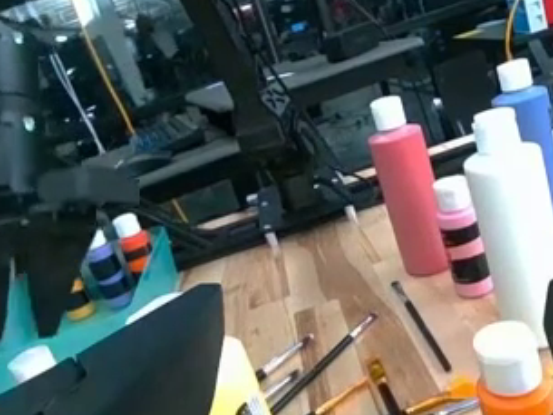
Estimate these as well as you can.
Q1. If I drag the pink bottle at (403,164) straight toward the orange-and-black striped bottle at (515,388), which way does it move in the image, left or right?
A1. right

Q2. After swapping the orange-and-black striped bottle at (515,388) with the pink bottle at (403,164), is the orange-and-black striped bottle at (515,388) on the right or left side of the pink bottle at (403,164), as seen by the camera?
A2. left

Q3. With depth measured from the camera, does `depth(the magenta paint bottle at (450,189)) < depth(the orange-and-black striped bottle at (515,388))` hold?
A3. no

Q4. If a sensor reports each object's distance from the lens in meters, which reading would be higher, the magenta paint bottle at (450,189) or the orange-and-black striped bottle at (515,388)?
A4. the magenta paint bottle

